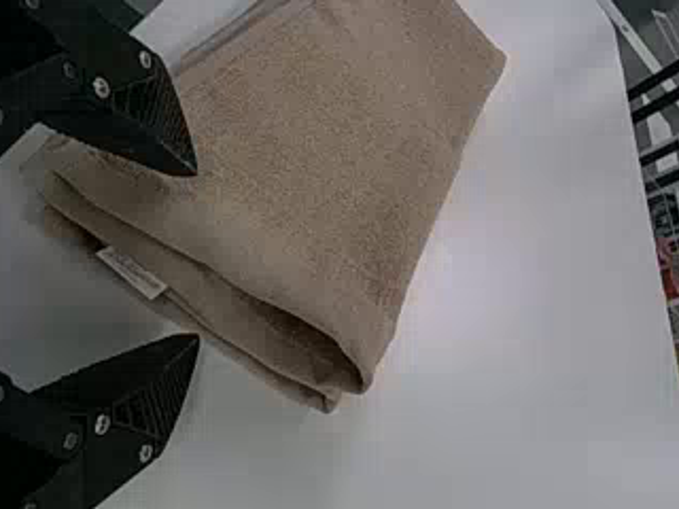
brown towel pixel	(x=323, y=136)
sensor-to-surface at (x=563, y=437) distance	324 mm.
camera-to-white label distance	198 mm.
